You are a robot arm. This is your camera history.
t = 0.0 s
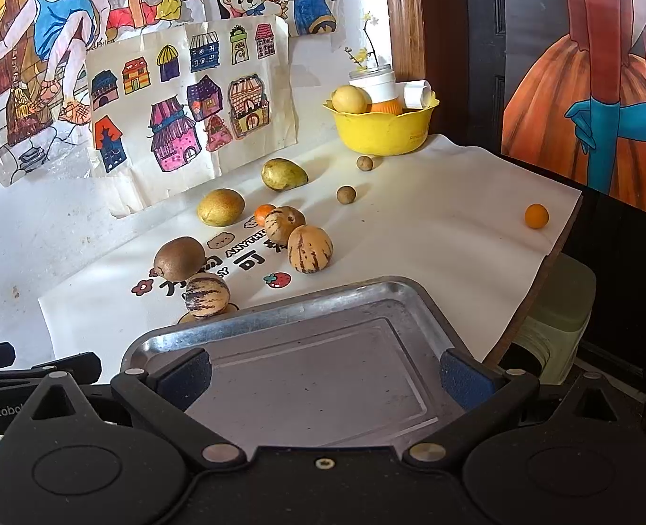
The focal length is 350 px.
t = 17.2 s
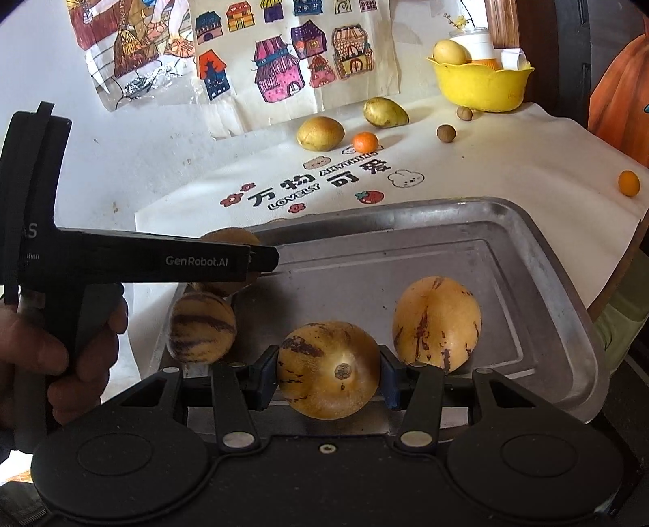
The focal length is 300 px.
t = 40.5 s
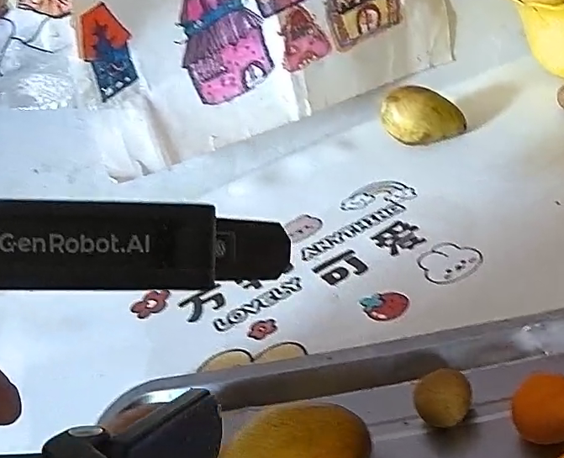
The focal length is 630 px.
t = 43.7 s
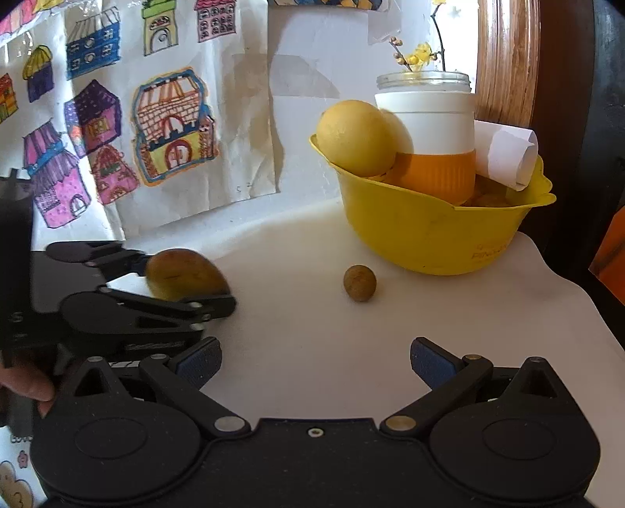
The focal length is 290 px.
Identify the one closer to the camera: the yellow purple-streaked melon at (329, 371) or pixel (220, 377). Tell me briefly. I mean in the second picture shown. Pretty sure it's pixel (220, 377).
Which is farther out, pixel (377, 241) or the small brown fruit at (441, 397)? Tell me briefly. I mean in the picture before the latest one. That's pixel (377, 241).
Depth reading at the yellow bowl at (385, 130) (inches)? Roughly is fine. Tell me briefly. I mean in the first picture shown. Looks like 22 inches.
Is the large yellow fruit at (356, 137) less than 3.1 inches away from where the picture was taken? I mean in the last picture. No.
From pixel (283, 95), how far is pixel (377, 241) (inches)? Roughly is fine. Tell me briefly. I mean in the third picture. 8 inches
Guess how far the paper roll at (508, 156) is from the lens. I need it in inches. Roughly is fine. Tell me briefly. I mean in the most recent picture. Roughly 8 inches.
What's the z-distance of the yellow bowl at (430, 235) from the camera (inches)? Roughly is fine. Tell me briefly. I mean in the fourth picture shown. It's about 8 inches away.
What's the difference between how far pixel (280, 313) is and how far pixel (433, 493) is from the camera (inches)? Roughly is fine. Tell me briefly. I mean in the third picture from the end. By about 7 inches.
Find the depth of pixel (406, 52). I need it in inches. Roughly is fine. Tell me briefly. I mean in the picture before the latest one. The depth is 24 inches.
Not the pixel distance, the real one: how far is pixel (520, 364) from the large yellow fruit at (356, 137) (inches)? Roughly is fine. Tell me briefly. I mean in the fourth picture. Roughly 8 inches in a straight line.
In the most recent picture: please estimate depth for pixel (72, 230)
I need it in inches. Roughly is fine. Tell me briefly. About 9 inches.
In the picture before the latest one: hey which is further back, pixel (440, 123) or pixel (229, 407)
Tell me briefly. Pixel (440, 123), by depth.
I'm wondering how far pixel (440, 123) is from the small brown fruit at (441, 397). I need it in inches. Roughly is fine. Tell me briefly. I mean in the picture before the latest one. Looks like 12 inches.
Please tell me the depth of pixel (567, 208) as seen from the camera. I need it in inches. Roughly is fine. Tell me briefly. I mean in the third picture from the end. That's 9 inches.
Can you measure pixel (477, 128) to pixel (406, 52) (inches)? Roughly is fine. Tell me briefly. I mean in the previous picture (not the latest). That's roughly 5 inches.
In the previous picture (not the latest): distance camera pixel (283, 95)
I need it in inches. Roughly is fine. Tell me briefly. Close to 23 inches.
